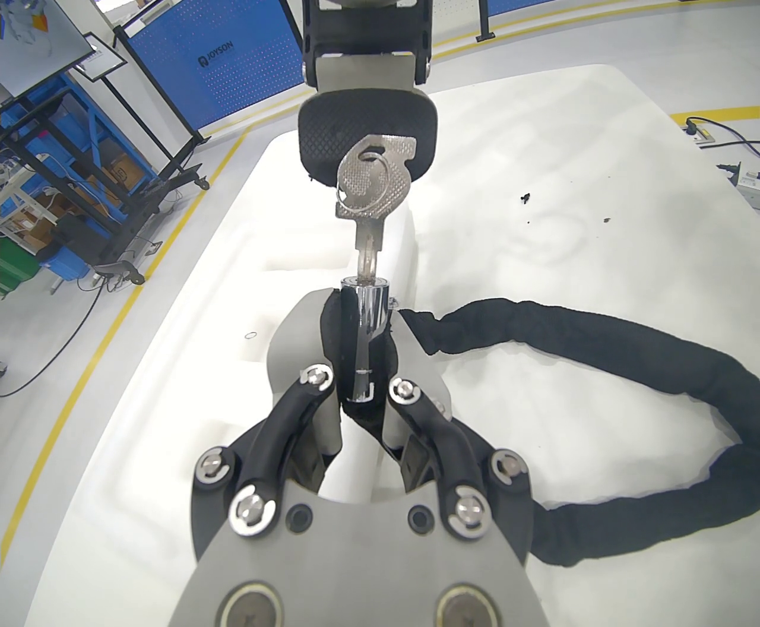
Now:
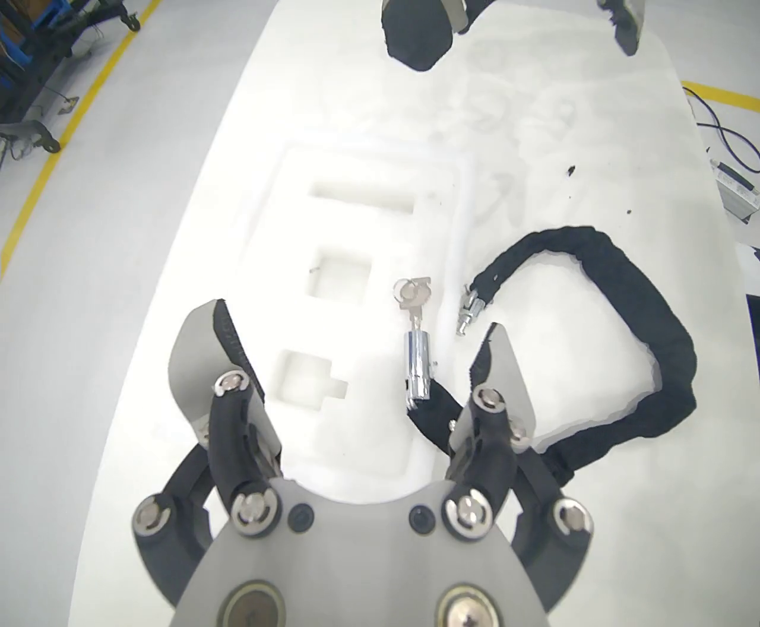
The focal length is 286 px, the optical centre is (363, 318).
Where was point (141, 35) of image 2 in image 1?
[210, 192]
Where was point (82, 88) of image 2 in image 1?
[165, 235]
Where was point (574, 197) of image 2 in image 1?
[532, 221]
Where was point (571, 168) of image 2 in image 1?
[525, 196]
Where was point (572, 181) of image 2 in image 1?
[527, 207]
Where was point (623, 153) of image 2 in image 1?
[585, 168]
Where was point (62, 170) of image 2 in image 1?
[143, 297]
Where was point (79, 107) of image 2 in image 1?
[161, 248]
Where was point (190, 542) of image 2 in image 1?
on the gripper
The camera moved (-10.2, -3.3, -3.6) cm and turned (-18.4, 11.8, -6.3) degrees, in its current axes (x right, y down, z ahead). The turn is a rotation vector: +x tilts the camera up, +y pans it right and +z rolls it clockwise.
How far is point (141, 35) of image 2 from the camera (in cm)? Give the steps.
Match in image 1: (210, 192)
Lens distortion: too large to triangulate
Depth ≈ 150.8 cm
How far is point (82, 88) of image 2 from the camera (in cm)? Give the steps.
Match in image 1: (165, 235)
Lens distortion: too large to triangulate
Depth ≈ 142.2 cm
